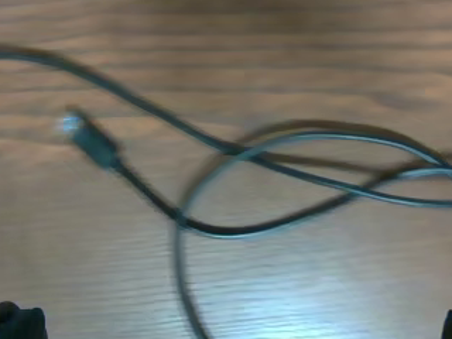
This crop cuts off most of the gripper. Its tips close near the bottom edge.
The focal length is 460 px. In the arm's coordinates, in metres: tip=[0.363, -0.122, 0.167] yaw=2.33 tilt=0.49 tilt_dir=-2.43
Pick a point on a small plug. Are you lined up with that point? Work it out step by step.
Small plug: at (89, 137)
Going straight down, the gripper lands at: (237, 235)
Error right in the image ~ -0.086 m
Error up in the image ~ 0.056 m
Image right, in the arm's axes = (cos(yaw), sin(yaw)) = (cos(2.33), sin(2.33)) = (-0.688, 0.725)
Image up, in the arm's axes = (-sin(yaw), cos(yaw)) = (-0.725, -0.688)
Move = error right * image right + error up * image up = -0.086 * (-0.688, 0.725) + 0.056 * (-0.725, -0.688) = (0.019, -0.101) m
Goal = tip + move = (0.363, -0.122) + (0.019, -0.101) = (0.382, -0.223) m
Distance to move = sqrt(0.019**2 + (-0.101)**2) = 0.103 m
Lined up (within 0.02 m)? 0.103 >= 0.02, so no
